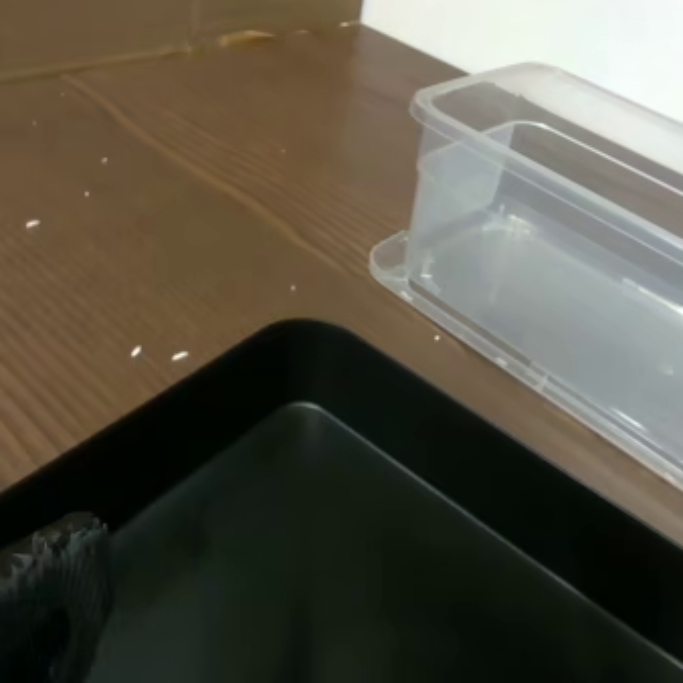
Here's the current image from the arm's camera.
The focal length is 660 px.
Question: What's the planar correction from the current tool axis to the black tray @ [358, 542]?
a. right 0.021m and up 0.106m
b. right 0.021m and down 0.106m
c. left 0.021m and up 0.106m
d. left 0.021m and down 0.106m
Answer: d. left 0.021m and down 0.106m

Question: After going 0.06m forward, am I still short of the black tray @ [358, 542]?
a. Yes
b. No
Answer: a. Yes

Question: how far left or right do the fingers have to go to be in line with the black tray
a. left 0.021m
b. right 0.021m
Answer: a. left 0.021m

